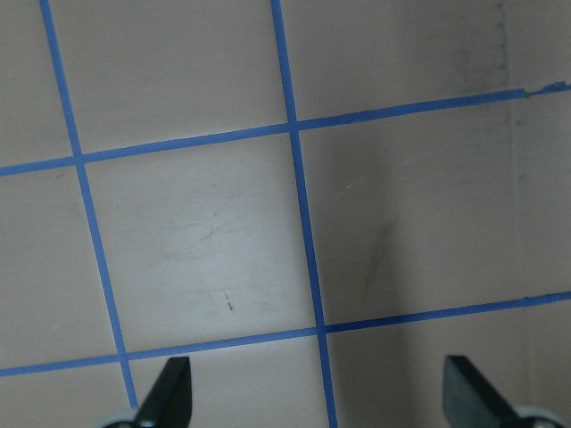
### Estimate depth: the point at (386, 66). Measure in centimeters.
44.3

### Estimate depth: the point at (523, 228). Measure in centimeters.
47.3

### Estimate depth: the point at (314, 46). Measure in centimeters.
44.0

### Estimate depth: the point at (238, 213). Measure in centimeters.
47.1

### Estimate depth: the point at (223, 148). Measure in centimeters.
45.9

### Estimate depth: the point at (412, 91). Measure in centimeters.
44.7

